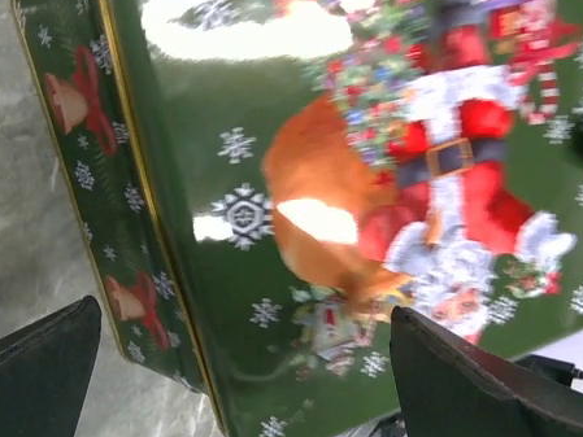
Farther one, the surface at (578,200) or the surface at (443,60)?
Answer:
the surface at (578,200)
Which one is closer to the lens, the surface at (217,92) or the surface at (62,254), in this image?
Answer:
the surface at (217,92)
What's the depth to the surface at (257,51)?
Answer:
5.2 inches
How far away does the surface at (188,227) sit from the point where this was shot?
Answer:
5.3 inches
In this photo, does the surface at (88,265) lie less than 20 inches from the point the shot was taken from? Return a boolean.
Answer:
true
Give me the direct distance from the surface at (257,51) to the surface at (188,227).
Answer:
1.9 inches
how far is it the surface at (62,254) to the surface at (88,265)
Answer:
0.5 inches
